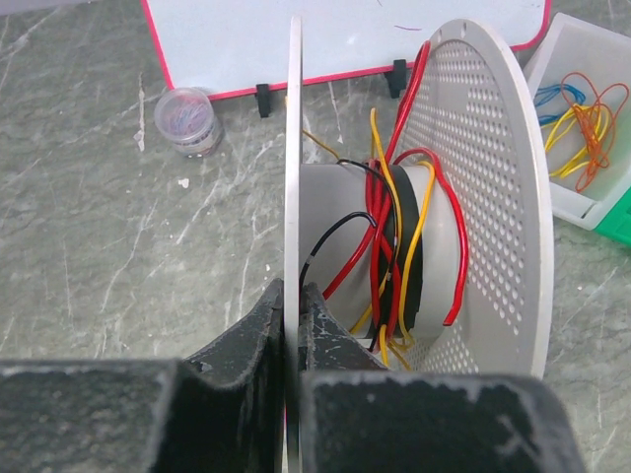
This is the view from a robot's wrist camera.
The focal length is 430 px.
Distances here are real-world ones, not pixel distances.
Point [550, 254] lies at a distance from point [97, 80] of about 55.6 cm.
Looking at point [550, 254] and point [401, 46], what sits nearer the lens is point [550, 254].
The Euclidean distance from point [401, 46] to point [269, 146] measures 18.1 cm.
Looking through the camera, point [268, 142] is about 48.4 cm away.
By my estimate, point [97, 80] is 51.2 cm from the camera.
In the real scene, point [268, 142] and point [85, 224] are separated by 22.1 cm, point to point.
